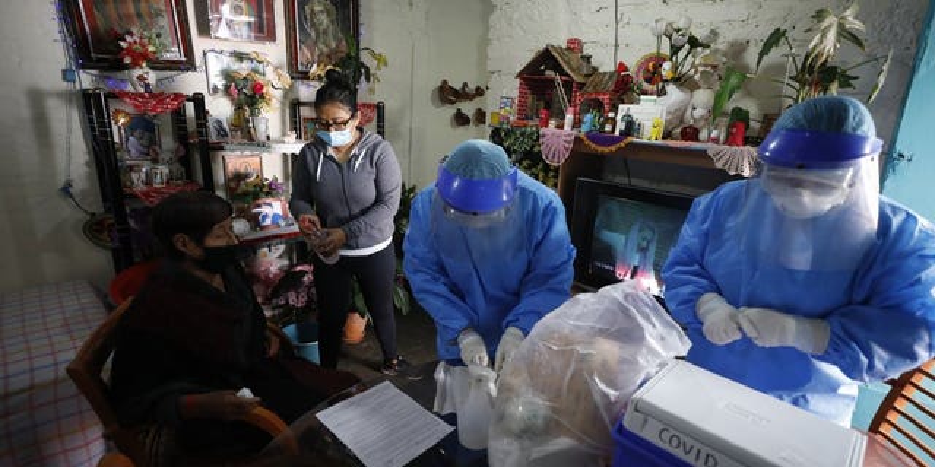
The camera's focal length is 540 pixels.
The range from the camera to the standing young woman is 2.82 meters.
The range from the camera to the spot at pixel 41,98 is 2.96 meters.
The range from the camera to the spot at pixel 336,183 is 2.76 meters.
The range from the camera to the spot at pixel 0,73 is 2.83 meters.
The range from the camera to the spot at pixel 257,129 is 3.55 meters.
